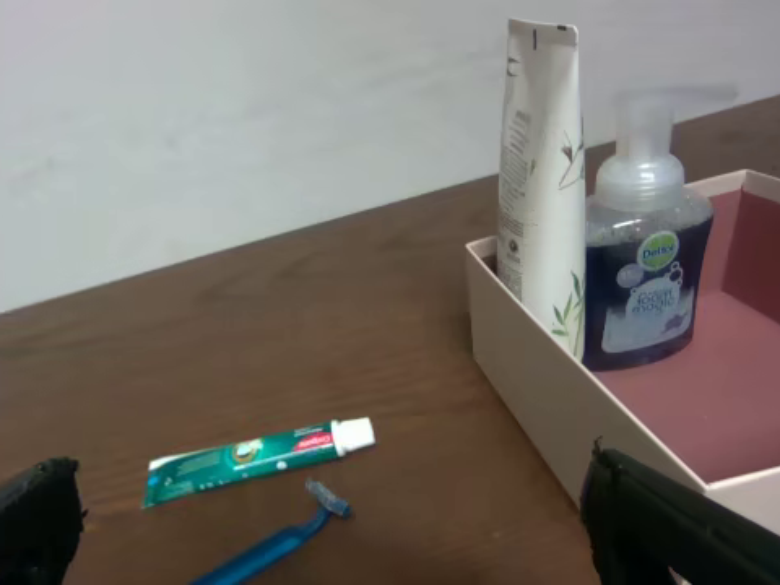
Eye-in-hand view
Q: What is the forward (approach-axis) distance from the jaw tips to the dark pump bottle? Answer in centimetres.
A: The dark pump bottle: 20.1 centimeters.
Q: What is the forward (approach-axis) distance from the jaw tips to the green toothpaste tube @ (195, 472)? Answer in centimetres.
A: The green toothpaste tube @ (195, 472): 16.9 centimeters.
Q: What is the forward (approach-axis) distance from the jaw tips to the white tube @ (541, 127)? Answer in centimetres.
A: The white tube @ (541, 127): 17.2 centimeters.
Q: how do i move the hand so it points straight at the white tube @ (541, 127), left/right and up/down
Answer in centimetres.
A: The offset is 9.9 centimeters to the right and 3.6 centimeters up.
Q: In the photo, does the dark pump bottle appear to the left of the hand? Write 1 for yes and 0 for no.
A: 0
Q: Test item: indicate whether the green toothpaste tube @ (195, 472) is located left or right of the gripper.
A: Left, that's it.
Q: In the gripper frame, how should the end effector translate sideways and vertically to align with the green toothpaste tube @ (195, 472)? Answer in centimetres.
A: The in-plane displacement from the gripper axis to the green toothpaste tube @ (195, 472) amounts to 7.6 centimeters to the left and 16.7 centimeters down.
